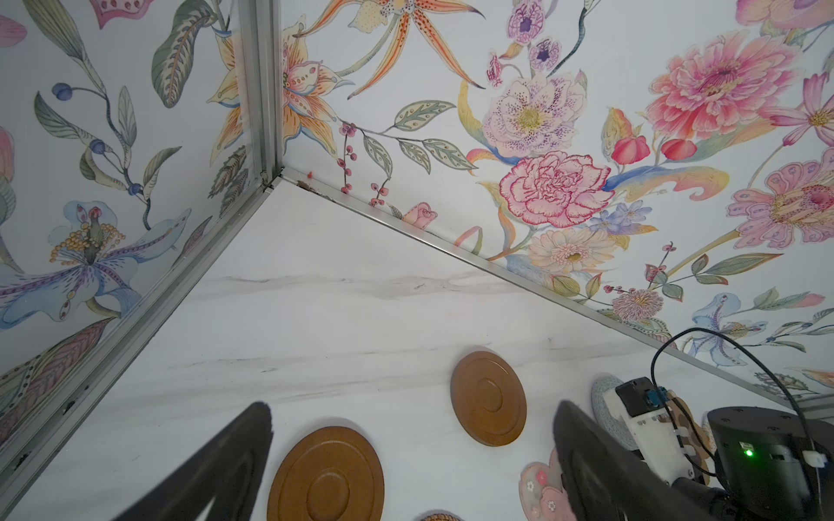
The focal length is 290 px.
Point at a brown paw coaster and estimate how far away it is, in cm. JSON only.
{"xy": [328, 485], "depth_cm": 28.8}
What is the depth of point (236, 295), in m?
0.362
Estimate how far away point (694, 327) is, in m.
0.581
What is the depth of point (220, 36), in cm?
32.9
